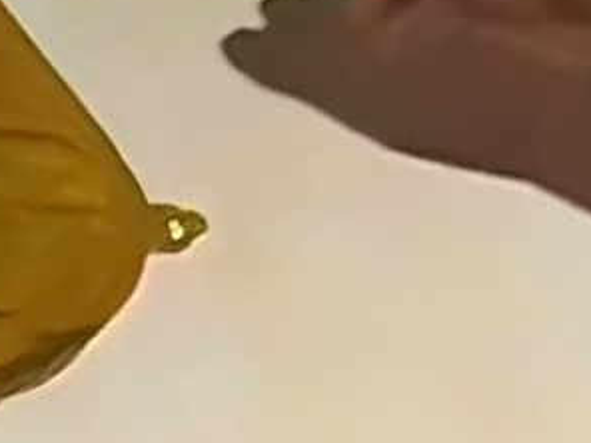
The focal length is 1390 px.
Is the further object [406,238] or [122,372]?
[406,238]

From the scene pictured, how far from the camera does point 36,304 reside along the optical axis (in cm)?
37.8

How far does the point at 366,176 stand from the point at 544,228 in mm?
54

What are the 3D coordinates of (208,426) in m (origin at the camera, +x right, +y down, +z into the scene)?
(-0.022, 0.052, 0.354)

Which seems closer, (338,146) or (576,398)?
(576,398)

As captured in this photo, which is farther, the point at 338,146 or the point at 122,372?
the point at 338,146

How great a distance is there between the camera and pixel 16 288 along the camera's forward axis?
15.03 inches

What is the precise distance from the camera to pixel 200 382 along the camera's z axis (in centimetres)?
36.4

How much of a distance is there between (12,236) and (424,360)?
0.121m

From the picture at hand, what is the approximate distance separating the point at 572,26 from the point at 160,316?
5.25 inches

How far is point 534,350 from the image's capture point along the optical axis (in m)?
0.379

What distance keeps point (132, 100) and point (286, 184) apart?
61 millimetres

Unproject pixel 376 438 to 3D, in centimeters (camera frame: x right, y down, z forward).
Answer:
(2.1, 5.5, 35.6)

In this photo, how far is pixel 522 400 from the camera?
370 millimetres

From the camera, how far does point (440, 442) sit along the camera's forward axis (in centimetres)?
35.9

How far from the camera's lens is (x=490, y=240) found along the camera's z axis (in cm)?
40.1

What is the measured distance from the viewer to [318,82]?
45.1cm

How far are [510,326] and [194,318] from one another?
86 millimetres

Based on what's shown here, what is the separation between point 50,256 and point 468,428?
12.5cm

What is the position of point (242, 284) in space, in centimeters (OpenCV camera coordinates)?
(-1.5, 1.7, 38.6)

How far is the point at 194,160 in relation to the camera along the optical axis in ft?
1.374
